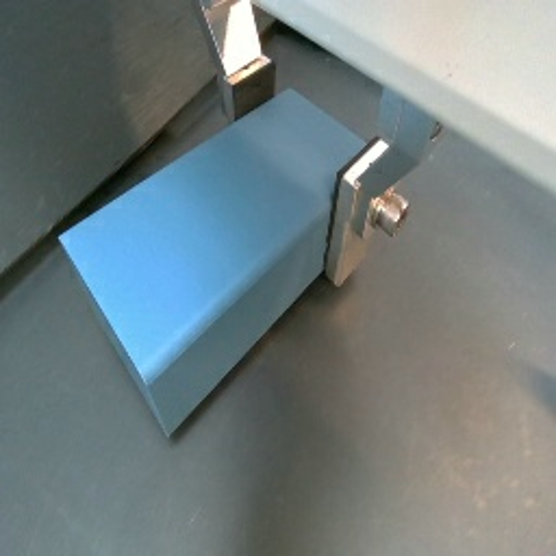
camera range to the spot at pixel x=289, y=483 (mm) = 106
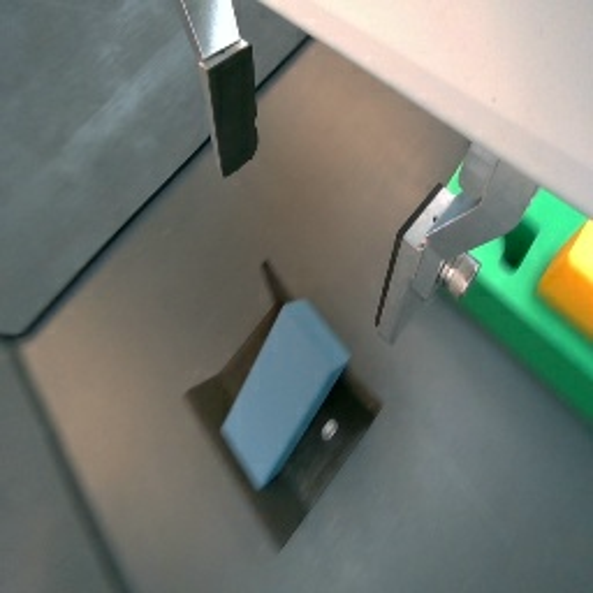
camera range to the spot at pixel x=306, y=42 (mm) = 437
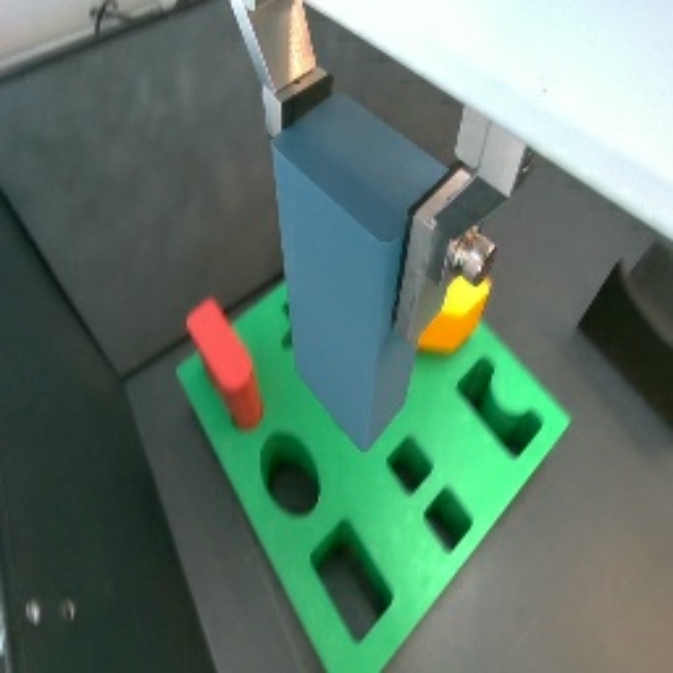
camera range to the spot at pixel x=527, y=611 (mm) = 310
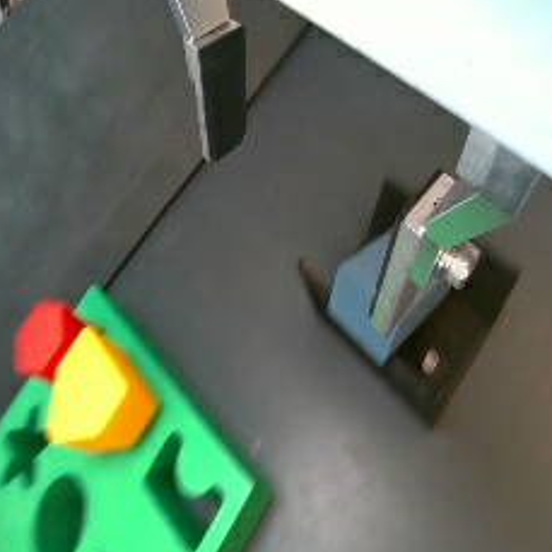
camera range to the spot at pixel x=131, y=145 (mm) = 424
